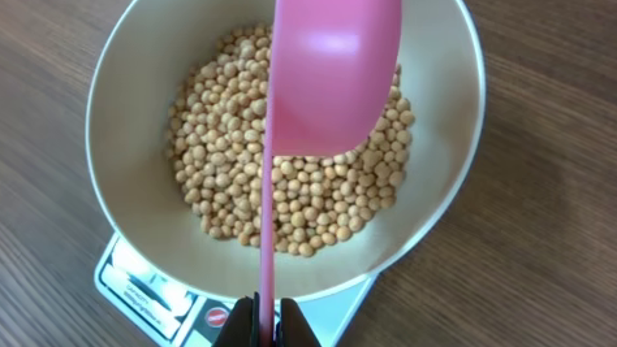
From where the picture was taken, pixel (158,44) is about 20.9 centimeters away.
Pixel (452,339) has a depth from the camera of 23.3 centimeters.
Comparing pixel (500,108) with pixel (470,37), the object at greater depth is pixel (500,108).
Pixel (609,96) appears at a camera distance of 24.3 centimeters.
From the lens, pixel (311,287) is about 15.8 centimeters away.
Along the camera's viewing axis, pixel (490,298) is 23.3 centimeters out.
